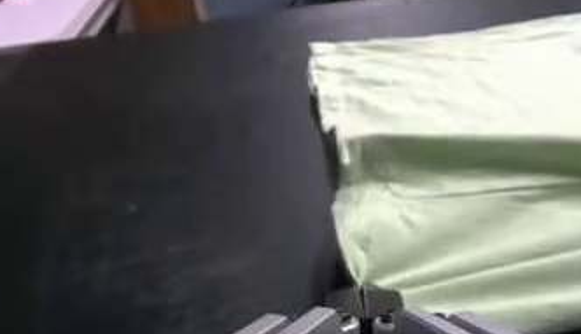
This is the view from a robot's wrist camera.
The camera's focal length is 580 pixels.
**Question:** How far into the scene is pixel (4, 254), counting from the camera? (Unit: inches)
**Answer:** About 12.0 inches.

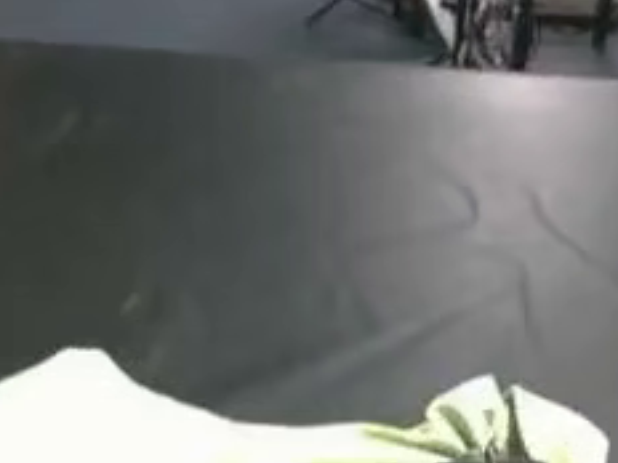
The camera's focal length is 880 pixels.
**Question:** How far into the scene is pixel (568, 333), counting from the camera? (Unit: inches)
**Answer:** About 11.1 inches.

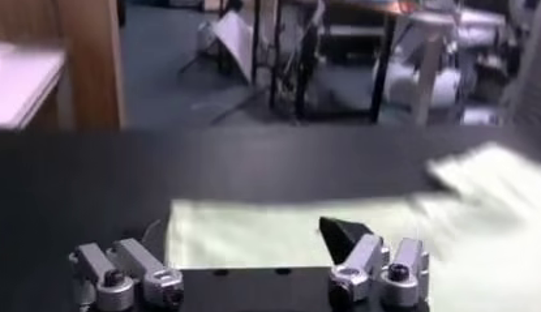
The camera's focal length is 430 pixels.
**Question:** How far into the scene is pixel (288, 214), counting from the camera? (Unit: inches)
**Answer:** About 18.2 inches.

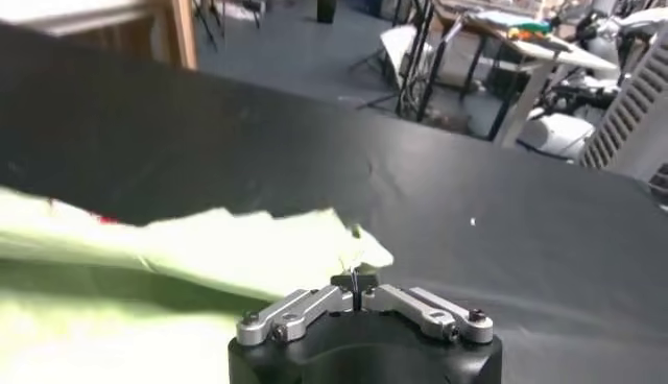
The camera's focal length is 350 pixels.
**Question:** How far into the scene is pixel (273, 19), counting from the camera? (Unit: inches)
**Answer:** About 176.1 inches.

